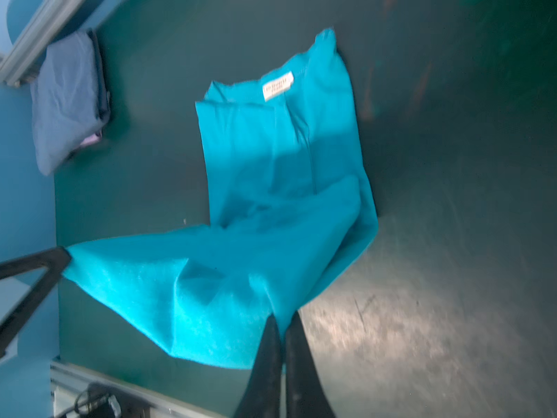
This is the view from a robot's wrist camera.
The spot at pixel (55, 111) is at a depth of 18.7 inches.
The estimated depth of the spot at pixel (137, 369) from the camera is 16.6 inches.
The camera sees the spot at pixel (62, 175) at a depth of 22.6 inches.
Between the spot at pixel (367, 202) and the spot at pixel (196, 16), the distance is 14.7 inches.
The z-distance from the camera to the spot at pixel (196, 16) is 13.9 inches.
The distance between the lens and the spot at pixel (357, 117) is 9.6 inches.
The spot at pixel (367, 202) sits 9.3 inches from the camera.
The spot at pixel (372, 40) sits 9.3 inches from the camera.
